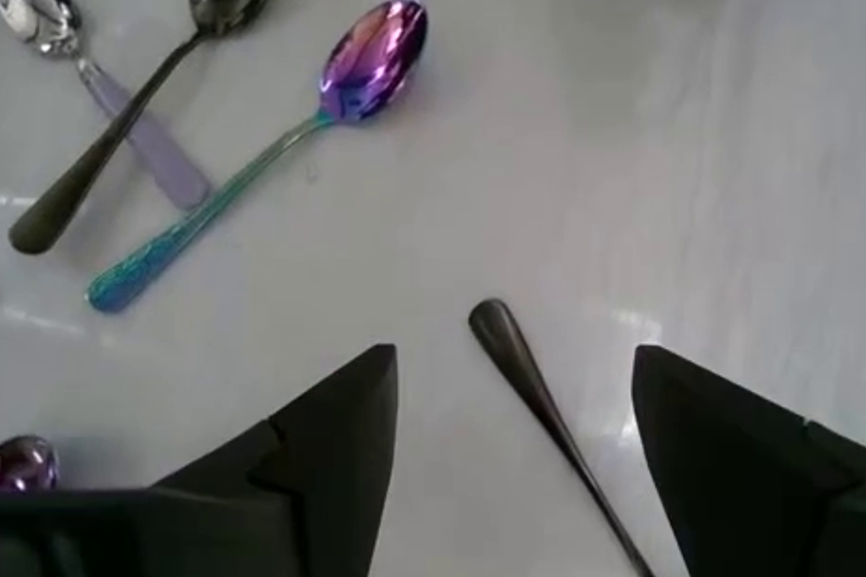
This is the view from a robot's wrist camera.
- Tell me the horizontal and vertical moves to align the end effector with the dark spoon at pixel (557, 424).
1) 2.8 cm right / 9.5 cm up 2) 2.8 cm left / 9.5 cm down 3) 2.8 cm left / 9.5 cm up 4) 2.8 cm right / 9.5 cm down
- 4)
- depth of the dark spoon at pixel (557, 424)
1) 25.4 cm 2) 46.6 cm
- 1)
